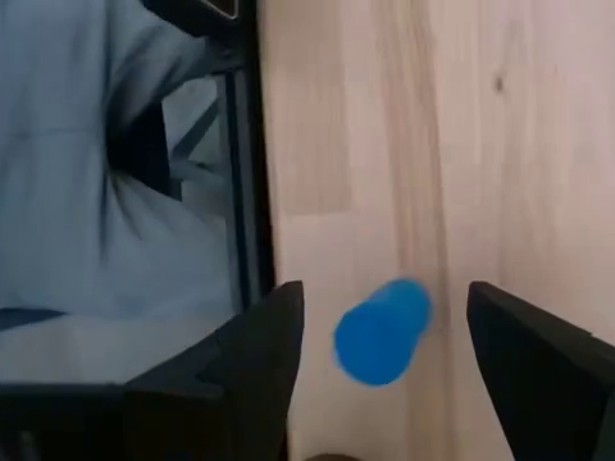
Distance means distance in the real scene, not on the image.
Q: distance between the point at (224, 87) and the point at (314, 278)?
11.9 cm
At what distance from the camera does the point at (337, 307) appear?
22.1 cm
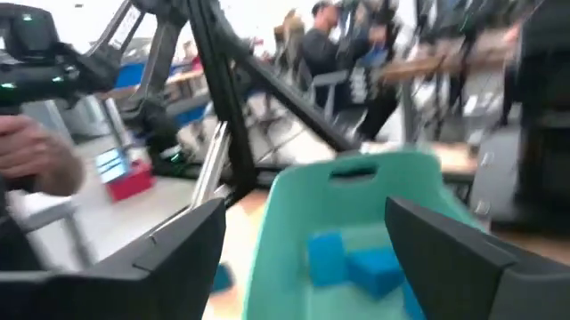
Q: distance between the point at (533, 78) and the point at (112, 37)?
57.3 cm
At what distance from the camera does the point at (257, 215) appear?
37.1 cm
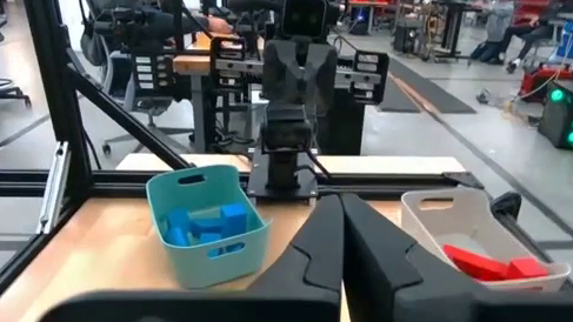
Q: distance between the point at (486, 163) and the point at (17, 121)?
366.4 cm
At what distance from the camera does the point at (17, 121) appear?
311.4 cm
